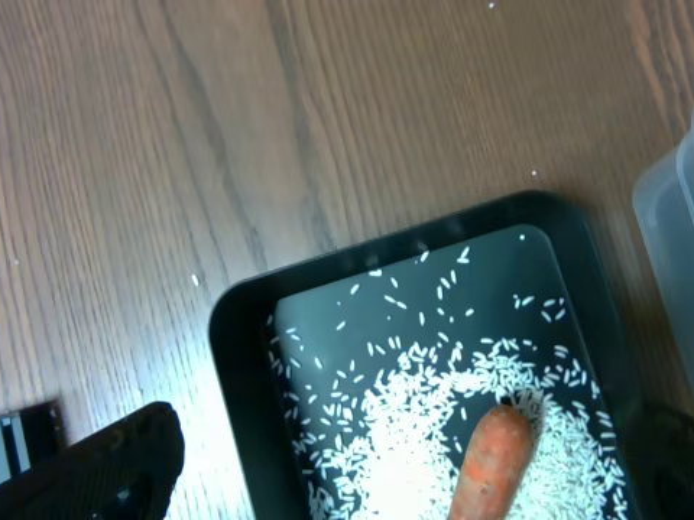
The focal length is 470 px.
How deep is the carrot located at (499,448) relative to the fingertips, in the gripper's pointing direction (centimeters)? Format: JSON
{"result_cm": 8.8}

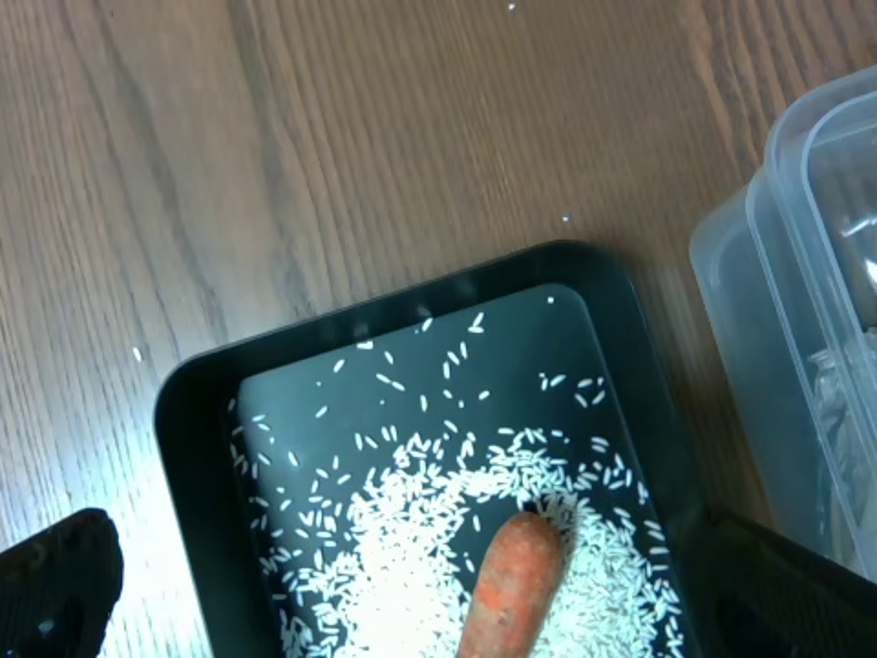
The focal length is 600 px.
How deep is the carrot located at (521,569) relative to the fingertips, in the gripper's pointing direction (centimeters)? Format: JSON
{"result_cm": 8.9}

